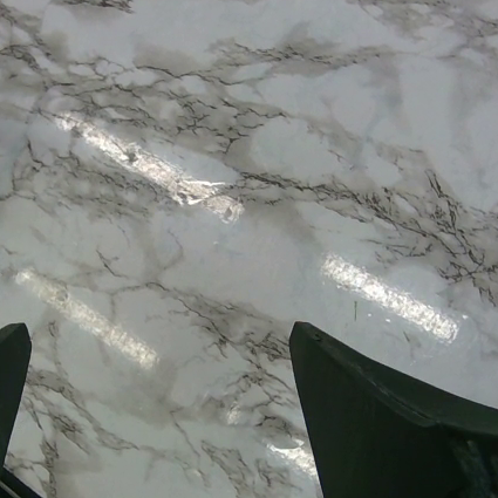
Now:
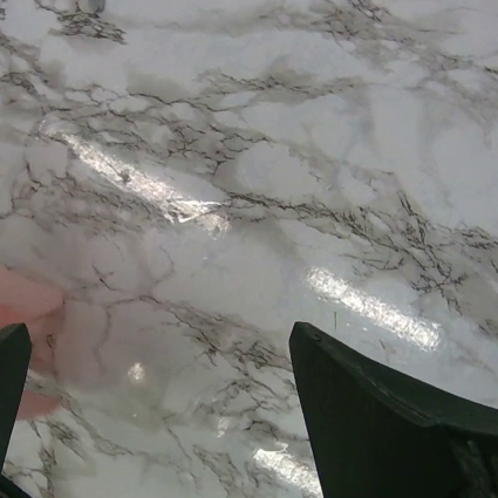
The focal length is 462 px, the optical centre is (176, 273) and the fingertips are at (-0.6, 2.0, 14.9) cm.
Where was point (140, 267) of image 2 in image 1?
[146, 252]
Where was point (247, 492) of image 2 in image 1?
[258, 491]
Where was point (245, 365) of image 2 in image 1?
[257, 356]
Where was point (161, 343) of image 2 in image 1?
[169, 332]
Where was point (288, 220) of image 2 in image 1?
[306, 202]
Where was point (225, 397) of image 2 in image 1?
[236, 391]
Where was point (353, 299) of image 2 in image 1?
[375, 287]
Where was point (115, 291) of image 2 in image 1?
[120, 277]
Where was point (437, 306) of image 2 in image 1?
[468, 296]
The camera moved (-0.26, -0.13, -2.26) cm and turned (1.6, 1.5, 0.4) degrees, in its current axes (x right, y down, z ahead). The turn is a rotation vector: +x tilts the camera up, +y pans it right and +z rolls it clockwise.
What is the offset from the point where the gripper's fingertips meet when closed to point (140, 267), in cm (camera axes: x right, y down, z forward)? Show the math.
Same point in image 1: (146, 252)
Lens distortion: small
Corrected for the turn = (146, 252) rotated by (-1.6, -1.5, -0.4) degrees = (134, 265)
Parallax in x = 134 - 140 = -6 px, too small to triangulate
Depth ~ 37.9 cm
Right of the camera = (x - centre x) * depth / focal length = (140 - 176) * 37.9 / 462 = -3.0 cm
Down from the camera = (y - centre y) * depth / focal length = (267 - 273) * 37.9 / 462 = -0.5 cm
From the fingertips = (right, down, depth) - fingertips = (-3.0, -0.5, 37.9) - (-0.6, 2.0, 14.9) = (-2.4, -2.5, 23.0) cm
Would the fingertips close on that exact spot? no
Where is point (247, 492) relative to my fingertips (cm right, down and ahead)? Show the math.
Same point in image 1: (258, 491)
Lens distortion: small
Corrected for the turn = (258, 491) rotated by (-1.6, -1.5, -0.4) degrees = (248, 505)
Parallax in y = 505 - 492 = 13 px
Pixels from centre = 505 - 273 = 232 px
Depth = (focal length * move down - pixels from centre * move ahead) / parallax = (462 * (-0.13) - 232 * (-2.26)) / 13 = (-60.06 - (-524.32)) / 13 = 464.26 / 13 = 35.7 cm
Right of the camera ~ 5.6 cm
Down from the camera ~ 17.1 cm
From the fingertips = (right, down, depth) - fingertips = (5.6, 17.1, 35.7) - (-0.6, 2.0, 14.9) = (6.2, 15.1, 20.8) cm
Would the fingertips close on that exact spot? no
